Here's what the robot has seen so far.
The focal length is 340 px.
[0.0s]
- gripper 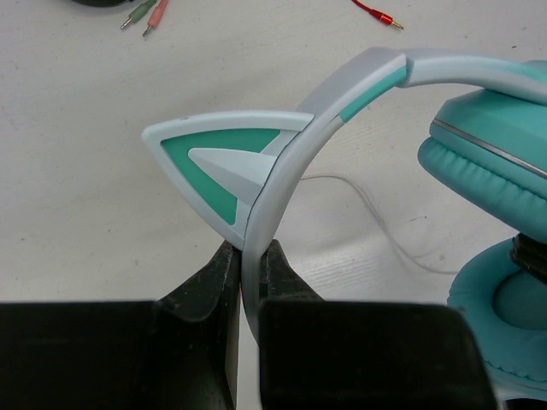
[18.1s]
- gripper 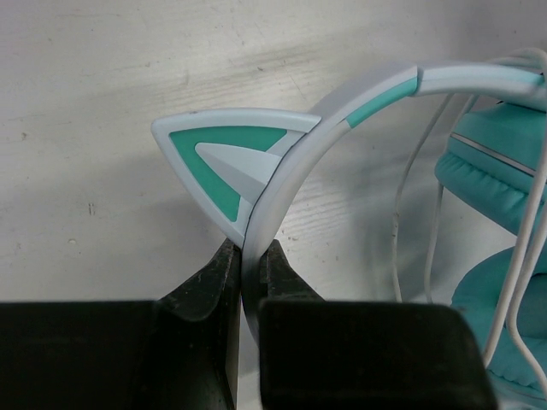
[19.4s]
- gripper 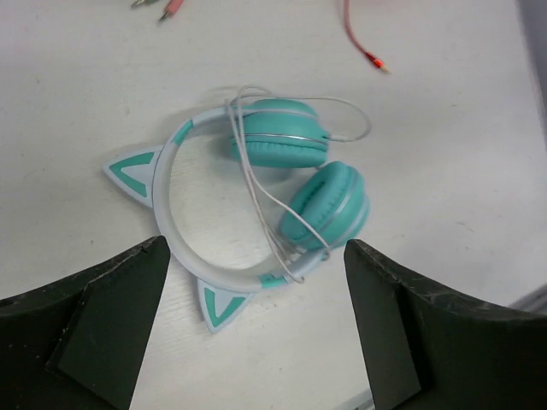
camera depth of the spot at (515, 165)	52.1 centimeters
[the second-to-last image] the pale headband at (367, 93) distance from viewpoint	9.8 centimeters
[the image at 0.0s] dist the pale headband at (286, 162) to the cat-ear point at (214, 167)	2.4 centimeters
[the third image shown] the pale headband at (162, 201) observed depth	29.3 centimeters
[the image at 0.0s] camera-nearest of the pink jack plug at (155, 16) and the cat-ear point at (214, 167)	the cat-ear point
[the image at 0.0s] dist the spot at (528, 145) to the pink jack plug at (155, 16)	35.6 centimeters
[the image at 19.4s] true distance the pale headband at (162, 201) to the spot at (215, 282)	8.6 centimeters
